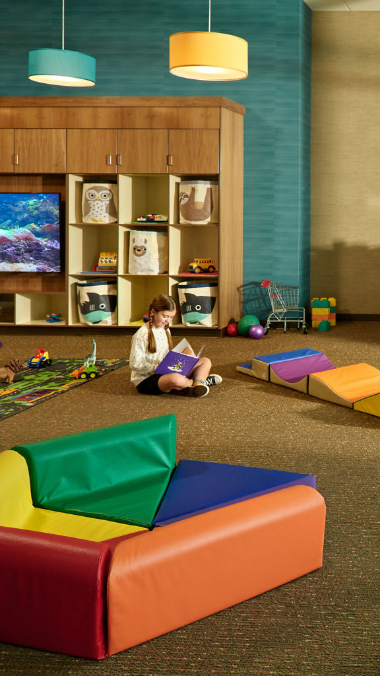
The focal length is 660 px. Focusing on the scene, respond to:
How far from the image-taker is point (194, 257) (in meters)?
8.40

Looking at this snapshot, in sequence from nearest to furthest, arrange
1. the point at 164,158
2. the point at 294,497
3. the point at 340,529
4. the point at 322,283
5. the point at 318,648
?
1. the point at 318,648
2. the point at 294,497
3. the point at 340,529
4. the point at 164,158
5. the point at 322,283

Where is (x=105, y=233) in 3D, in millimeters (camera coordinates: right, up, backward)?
(-1083, 1336, -8461)

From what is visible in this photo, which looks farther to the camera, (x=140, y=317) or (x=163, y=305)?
(x=140, y=317)

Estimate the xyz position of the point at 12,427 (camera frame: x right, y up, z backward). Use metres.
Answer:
(-1.09, -0.55, -4.09)

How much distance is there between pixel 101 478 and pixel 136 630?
829 millimetres

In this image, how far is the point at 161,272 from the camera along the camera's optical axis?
791cm

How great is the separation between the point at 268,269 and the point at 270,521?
22.2ft

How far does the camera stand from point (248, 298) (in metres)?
8.71

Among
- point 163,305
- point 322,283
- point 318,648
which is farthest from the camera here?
point 322,283

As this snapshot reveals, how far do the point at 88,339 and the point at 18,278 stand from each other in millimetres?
1382

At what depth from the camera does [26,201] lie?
796 centimetres

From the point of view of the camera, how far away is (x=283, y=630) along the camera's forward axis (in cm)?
199

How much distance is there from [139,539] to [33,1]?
8414mm

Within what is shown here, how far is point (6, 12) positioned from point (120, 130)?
2537 mm

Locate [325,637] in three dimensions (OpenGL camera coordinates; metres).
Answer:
(0.40, -0.88, -1.95)

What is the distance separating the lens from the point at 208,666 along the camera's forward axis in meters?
1.82

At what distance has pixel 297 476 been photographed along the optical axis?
2.71 metres

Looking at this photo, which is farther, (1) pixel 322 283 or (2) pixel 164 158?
(1) pixel 322 283

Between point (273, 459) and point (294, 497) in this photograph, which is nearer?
point (294, 497)

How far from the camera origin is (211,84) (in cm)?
848

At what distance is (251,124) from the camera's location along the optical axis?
8.50 meters

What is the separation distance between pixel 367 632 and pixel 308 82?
27.0 ft
